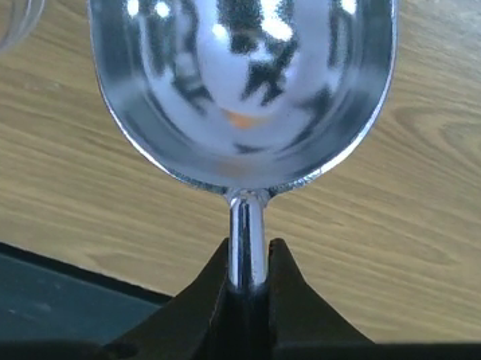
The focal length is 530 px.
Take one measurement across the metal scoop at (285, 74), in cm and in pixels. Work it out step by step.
Real size ~ 6.0 cm
Endpoints: (98, 74), (391, 74)
Size in the image = 391 - 98 = 293 px
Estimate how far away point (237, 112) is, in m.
0.11
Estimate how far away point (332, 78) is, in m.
0.11
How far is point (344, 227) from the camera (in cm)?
27.5
